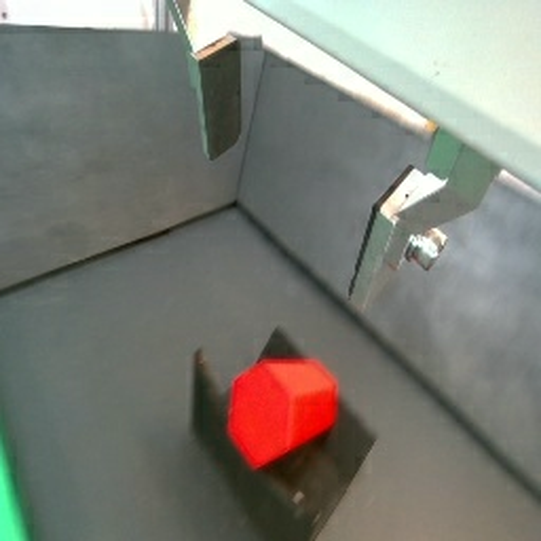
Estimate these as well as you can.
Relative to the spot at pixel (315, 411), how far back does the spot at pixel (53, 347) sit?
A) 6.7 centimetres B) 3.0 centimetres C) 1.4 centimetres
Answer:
A)
